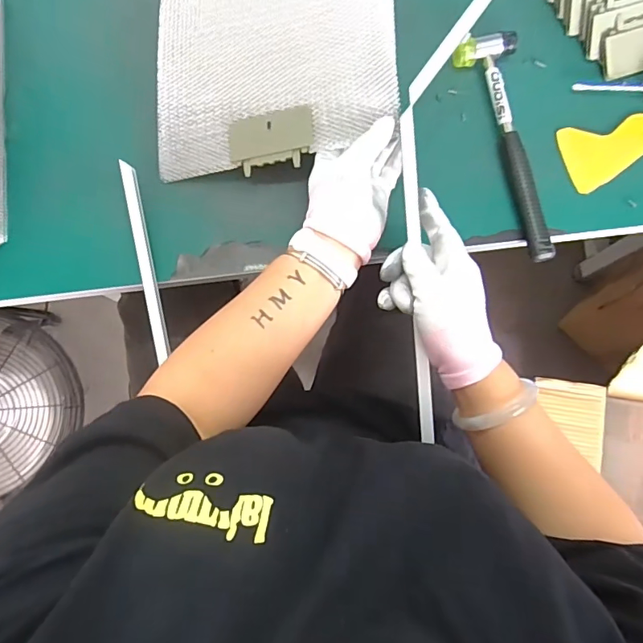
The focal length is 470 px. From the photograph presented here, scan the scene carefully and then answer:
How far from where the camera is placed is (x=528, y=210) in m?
0.48

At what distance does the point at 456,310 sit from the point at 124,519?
0.30 metres

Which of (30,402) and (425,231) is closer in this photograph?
(425,231)

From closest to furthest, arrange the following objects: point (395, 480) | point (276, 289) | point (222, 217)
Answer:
point (395, 480), point (276, 289), point (222, 217)

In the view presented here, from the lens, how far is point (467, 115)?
0.51m

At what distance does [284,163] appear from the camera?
461 mm

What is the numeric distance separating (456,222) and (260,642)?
1.429ft

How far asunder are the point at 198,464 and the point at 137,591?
0.10 metres

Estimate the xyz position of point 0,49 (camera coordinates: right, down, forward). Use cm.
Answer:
(-36.7, -31.0, 51.5)

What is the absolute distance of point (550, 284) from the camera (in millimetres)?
1239

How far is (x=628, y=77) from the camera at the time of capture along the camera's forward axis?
513mm

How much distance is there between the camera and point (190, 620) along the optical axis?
194 millimetres

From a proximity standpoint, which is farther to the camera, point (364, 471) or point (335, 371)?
point (335, 371)

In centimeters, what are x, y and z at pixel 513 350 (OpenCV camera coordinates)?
(49.7, 7.6, 125.3)

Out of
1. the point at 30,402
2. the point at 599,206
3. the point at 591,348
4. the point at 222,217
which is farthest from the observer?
the point at 591,348

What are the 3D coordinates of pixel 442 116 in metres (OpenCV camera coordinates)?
(0.127, -0.218, 0.512)

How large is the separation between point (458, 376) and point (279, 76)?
13.37 inches

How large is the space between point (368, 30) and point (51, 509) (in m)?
0.48

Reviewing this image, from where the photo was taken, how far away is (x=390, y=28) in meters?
0.45

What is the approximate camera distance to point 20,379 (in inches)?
37.53

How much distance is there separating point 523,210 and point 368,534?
1.189 feet

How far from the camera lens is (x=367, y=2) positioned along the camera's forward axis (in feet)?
1.54

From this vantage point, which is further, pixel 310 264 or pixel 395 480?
pixel 310 264
